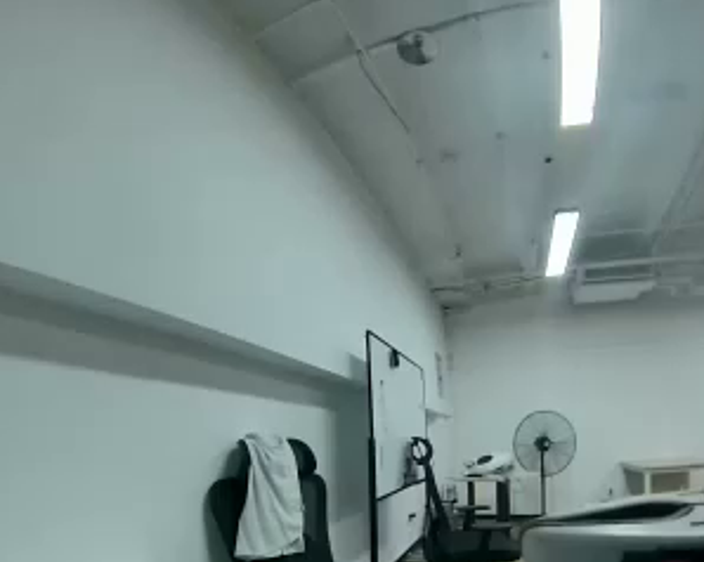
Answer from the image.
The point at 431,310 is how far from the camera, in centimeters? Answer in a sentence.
Looking through the camera, the point at 431,310 is about 472.1 cm away.
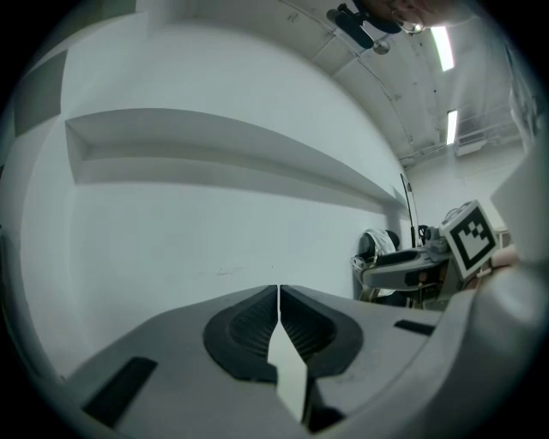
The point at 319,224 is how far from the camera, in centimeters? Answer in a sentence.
Looking through the camera, the point at 319,224 is about 64.0 cm away.
